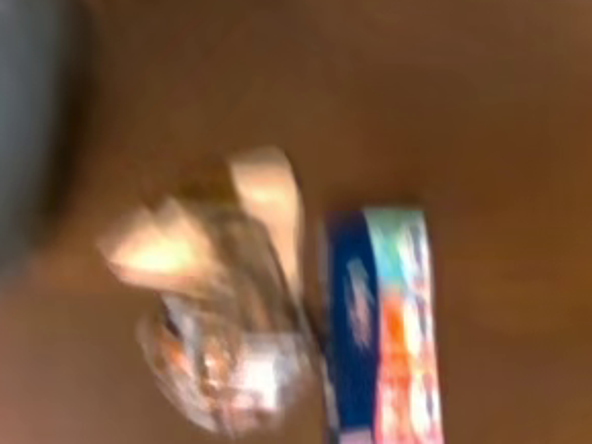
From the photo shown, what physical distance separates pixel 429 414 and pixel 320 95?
27.0 centimetres

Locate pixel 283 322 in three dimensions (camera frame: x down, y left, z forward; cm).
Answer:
(7.5, 0.8, 50.1)

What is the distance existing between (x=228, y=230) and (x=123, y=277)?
82 mm

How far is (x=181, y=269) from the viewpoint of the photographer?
50.0 centimetres

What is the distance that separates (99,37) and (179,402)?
284 millimetres

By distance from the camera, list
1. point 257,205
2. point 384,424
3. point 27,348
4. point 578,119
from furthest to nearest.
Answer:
point 578,119 → point 257,205 → point 27,348 → point 384,424

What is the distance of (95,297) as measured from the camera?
19.20 inches

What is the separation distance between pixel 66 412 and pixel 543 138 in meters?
0.442

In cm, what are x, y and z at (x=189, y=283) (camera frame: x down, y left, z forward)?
(4.5, 7.6, 49.9)

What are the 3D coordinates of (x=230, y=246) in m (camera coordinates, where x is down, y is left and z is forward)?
(0.019, 0.047, 0.510)

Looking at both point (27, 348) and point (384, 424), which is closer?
point (384, 424)

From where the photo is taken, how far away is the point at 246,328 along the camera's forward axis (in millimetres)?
496

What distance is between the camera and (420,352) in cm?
45.3

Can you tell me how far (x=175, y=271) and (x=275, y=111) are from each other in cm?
15.1

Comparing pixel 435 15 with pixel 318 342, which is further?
pixel 435 15

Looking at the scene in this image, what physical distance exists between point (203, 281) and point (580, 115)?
369 millimetres

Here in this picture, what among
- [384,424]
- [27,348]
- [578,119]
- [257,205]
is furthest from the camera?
[578,119]

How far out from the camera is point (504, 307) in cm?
53.0

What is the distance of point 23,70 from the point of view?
0.512 metres

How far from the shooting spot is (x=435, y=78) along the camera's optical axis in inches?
22.62

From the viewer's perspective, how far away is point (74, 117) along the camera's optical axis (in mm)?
519

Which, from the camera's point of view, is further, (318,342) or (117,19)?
(117,19)

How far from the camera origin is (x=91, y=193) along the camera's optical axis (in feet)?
1.661
